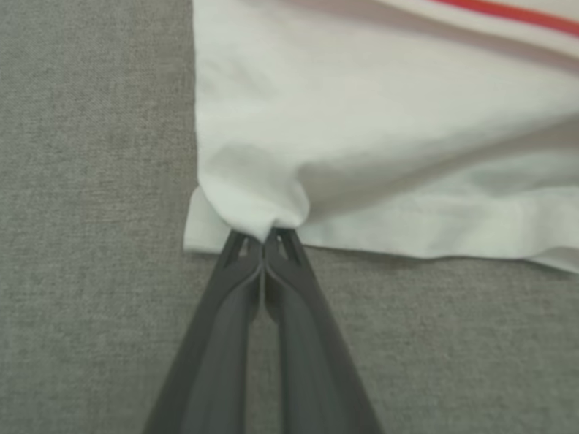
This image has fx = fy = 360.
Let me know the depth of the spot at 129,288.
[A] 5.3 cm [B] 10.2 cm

[B] 10.2 cm

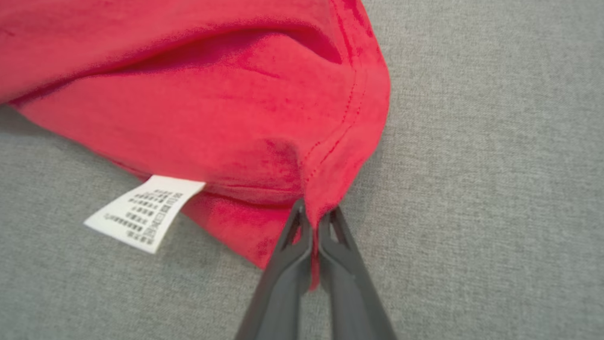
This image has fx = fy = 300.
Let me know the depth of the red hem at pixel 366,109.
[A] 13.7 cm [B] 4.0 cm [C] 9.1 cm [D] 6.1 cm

[A] 13.7 cm

